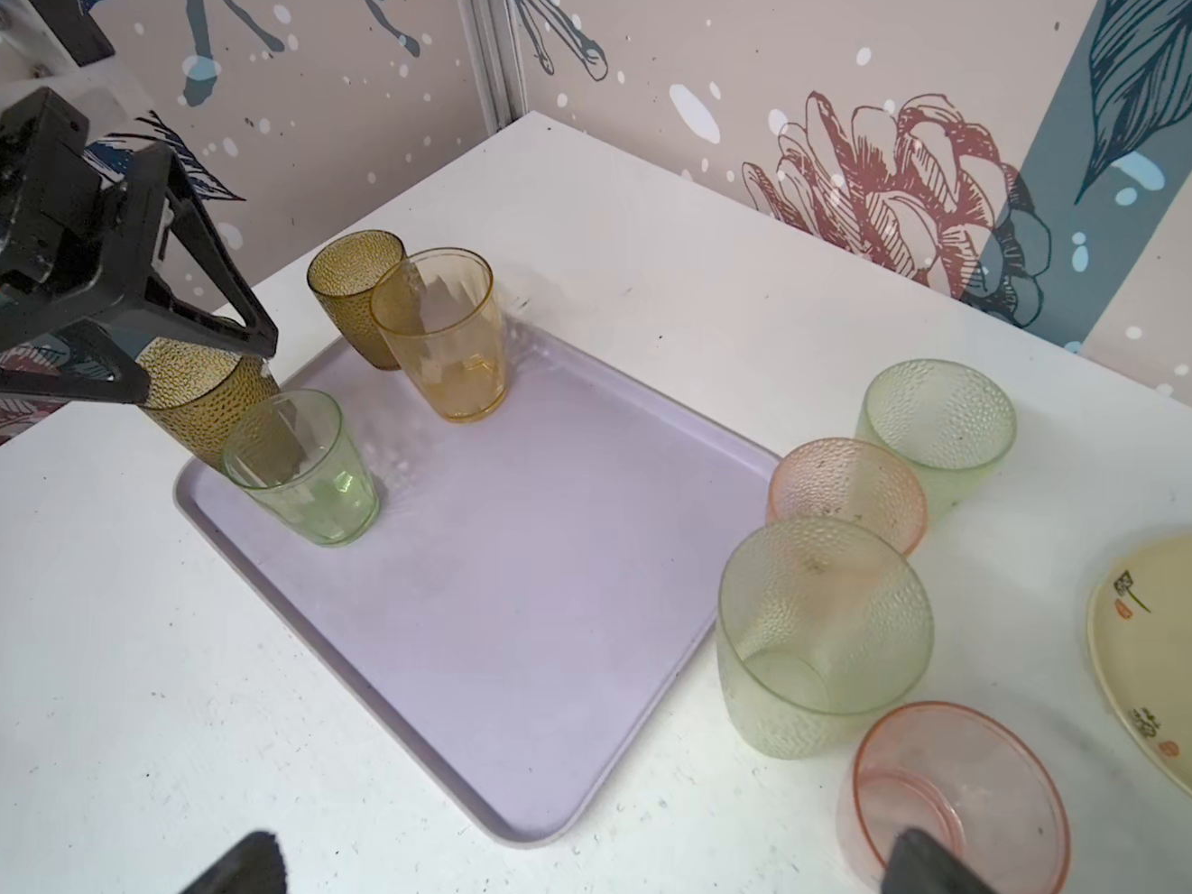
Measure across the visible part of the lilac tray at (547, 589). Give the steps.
Real size ≈ 27.4 cm
Edges: (342, 681), (647, 387)
Size in pixels = √((647 - 342)² + (681 - 387)²) = 424 px
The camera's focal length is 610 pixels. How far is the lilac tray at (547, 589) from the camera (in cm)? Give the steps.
Depth = focal length × real size / size in pixels = 610 × 27.4 / 424 = 39.4 cm
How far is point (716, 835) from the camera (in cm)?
30.0
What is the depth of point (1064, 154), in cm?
38.6
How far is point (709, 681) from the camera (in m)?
0.339
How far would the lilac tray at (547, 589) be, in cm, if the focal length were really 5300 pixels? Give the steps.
Depth = focal length × real size / size in pixels = 5300 × 27.4 / 424 = 342.5 cm
